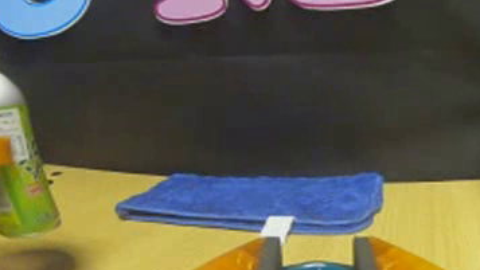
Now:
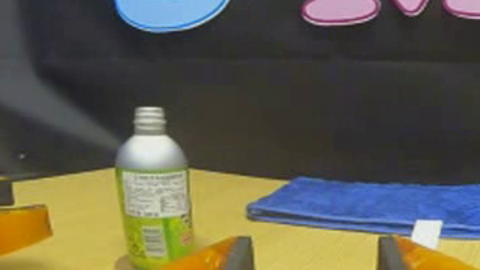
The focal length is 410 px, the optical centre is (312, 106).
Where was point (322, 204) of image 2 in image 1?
[184, 202]
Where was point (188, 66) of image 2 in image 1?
[59, 70]
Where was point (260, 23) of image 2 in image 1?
[119, 25]
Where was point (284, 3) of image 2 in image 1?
[138, 4]
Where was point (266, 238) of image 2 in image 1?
[139, 237]
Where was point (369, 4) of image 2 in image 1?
[216, 1]
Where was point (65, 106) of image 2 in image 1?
out of view
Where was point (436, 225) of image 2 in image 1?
[288, 220]
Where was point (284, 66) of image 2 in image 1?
[141, 67]
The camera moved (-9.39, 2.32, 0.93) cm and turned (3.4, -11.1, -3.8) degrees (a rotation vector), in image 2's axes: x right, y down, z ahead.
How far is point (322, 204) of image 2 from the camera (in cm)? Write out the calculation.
In image 1: (184, 202)
Lens distortion: too large to triangulate
Depth ≈ 50.6 cm
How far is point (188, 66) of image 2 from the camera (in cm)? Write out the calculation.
In image 1: (59, 70)
Lens distortion: too large to triangulate
Depth ≈ 65.1 cm
